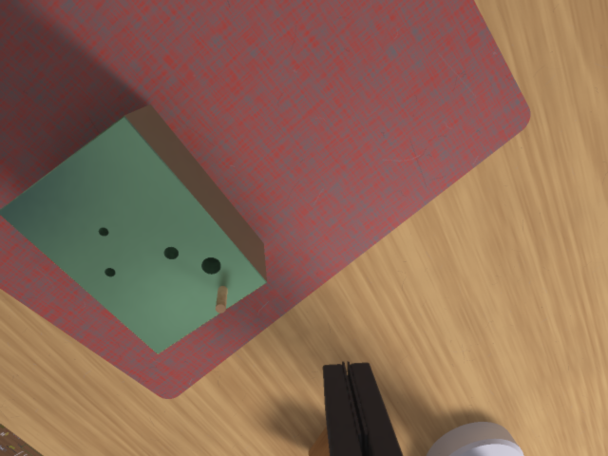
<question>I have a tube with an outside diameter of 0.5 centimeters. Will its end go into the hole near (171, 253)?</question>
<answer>Yes</answer>
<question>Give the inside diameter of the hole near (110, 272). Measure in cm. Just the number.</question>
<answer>0.5</answer>
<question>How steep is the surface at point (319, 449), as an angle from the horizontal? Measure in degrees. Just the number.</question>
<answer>90</answer>
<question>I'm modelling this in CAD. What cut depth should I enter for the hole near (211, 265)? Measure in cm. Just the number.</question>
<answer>1.4</answer>
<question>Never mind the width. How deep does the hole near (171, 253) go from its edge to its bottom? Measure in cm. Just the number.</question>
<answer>0.7</answer>
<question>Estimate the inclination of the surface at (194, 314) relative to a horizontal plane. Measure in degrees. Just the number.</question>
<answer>0</answer>
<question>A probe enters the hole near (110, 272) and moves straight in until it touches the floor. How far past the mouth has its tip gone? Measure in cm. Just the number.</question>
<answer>0.7</answer>
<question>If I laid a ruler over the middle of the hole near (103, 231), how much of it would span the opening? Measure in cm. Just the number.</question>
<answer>0.5</answer>
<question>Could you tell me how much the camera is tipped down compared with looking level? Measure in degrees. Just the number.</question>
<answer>66</answer>
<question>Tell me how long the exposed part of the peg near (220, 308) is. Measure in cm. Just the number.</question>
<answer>1.8</answer>
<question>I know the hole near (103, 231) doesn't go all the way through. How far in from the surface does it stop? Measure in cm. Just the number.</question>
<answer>0.5</answer>
